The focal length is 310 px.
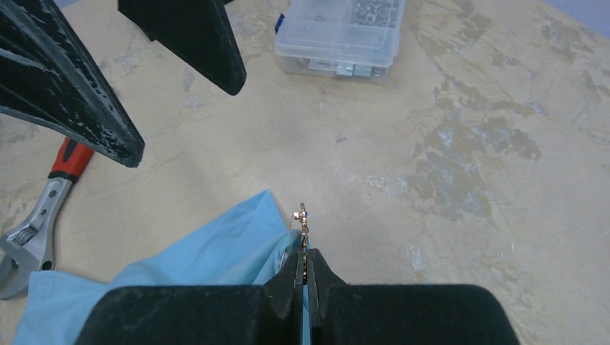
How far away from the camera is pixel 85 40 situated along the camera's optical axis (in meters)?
0.460

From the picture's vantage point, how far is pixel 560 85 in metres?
0.337

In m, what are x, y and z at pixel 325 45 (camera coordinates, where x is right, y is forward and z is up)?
(0.017, 0.343, 0.144)

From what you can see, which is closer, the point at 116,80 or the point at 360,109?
the point at 360,109

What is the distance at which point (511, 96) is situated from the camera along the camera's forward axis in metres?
0.337

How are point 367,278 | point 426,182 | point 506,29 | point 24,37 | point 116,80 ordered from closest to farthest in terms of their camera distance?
point 24,37 → point 367,278 → point 426,182 → point 506,29 → point 116,80

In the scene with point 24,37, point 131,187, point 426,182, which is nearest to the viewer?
point 24,37

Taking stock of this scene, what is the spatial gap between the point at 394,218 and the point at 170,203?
0.224 meters

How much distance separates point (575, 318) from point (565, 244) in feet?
0.193

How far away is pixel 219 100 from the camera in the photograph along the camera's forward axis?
37.8 centimetres

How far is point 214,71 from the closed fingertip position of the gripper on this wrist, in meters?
0.100

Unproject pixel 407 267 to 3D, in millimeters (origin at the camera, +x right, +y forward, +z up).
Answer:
(84, 269, -78)

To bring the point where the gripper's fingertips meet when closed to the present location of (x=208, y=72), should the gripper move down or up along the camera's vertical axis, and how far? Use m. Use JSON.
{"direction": "up", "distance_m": 0.088}

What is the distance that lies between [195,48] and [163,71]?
30.4 cm

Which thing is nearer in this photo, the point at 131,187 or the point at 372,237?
the point at 372,237

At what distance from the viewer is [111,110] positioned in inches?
3.82

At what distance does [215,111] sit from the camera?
0.370m

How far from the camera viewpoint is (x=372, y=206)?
297mm

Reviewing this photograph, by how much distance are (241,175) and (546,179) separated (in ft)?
0.974

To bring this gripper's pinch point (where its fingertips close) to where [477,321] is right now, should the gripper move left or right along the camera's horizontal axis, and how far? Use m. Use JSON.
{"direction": "right", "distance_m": 0.019}

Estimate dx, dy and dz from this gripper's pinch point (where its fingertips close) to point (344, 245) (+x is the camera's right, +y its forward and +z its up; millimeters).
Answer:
(33, 137, -27)

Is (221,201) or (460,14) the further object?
(460,14)

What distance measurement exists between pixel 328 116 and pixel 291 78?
0.247ft

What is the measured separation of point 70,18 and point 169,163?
0.358 m

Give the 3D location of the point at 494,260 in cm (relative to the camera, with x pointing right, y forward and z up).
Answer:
(15.7, 26.4, -7.2)

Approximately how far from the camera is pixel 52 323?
272 millimetres

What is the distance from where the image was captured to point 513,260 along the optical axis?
0.262 metres
